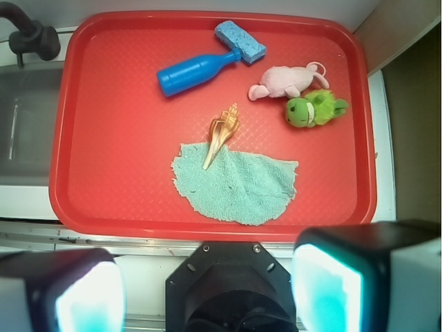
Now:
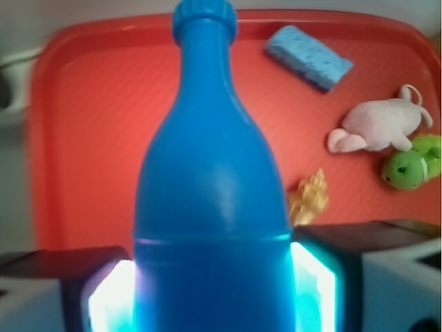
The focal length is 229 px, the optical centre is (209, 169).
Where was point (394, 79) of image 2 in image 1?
[307, 59]
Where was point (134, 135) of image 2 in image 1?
[127, 78]
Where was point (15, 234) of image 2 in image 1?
[44, 132]
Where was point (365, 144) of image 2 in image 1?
[268, 91]
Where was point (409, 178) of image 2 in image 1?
[297, 114]
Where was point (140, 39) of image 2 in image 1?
[138, 25]
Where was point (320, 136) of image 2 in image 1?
[245, 90]
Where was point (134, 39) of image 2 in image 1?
[135, 24]
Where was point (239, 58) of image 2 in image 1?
[197, 39]
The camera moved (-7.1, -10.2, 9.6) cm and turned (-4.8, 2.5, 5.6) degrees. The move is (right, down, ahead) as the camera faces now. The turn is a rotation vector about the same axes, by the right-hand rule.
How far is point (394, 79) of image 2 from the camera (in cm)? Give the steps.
Match in image 1: (307, 59)
Lens distortion: too large to triangulate
Depth ≈ 19.3 cm
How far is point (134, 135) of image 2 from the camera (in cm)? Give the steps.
Match in image 1: (127, 78)
Lens distortion: small
Corrected for the turn = (127, 78) rotated by (4.8, -2.5, -5.6) degrees = (102, 63)
Parallax in y = 63 − 135 = -72 px
Pixels from centre = 63 − 169 = -106 px
Depth = (focal length × move down − pixels from centre × move ahead) ÷ parallax = (229 × (-10.2) − (-106) × 9.6) ÷ (-72) = (-2335.8 − (-1017.6)) ÷ (-72) = -1318.2 ÷ (-72) = 18.3 cm
